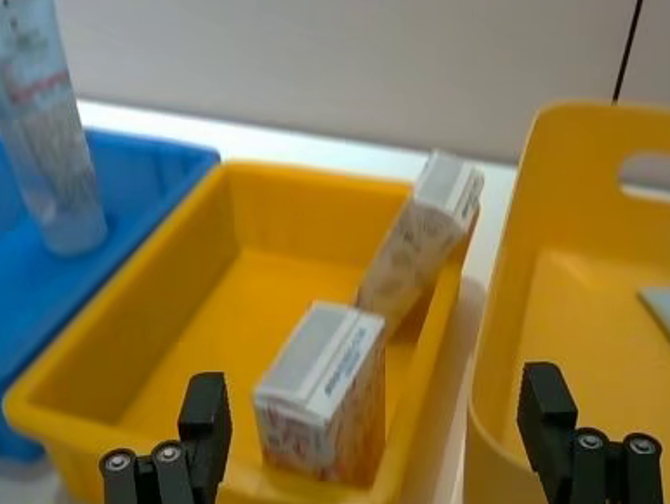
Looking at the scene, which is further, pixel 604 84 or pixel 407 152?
pixel 407 152

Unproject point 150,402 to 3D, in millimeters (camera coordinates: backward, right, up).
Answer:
(-383, -105, -85)

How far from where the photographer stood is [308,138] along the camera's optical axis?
630 mm

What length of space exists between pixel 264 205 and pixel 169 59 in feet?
0.818

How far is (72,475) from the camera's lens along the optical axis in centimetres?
31.3

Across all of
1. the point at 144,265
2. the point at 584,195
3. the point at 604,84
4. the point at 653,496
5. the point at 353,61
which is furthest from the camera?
the point at 353,61

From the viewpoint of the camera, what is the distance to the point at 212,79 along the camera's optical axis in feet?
2.077

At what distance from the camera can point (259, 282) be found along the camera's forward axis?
1.520 feet

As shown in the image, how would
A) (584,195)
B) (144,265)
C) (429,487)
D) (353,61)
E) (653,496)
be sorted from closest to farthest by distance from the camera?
1. (653,496)
2. (429,487)
3. (144,265)
4. (584,195)
5. (353,61)

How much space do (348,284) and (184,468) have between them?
12.19 inches

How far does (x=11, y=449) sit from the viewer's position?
13.71 inches

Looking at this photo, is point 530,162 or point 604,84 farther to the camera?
point 604,84

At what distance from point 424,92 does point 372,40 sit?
0.192ft

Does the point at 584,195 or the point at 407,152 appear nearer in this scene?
the point at 584,195

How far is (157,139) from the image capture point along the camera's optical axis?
0.485m

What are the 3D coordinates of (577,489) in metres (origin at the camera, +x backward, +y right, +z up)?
(-0.141, 0.052, -0.051)

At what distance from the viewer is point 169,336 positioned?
16.19 inches

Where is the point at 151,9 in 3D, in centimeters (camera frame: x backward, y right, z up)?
(-61.0, -15.8, 20.8)

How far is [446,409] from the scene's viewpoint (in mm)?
372

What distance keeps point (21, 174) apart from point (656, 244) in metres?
0.413

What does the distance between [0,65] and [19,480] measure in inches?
8.80

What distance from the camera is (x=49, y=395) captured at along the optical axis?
0.312 metres

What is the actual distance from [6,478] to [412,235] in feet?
0.810
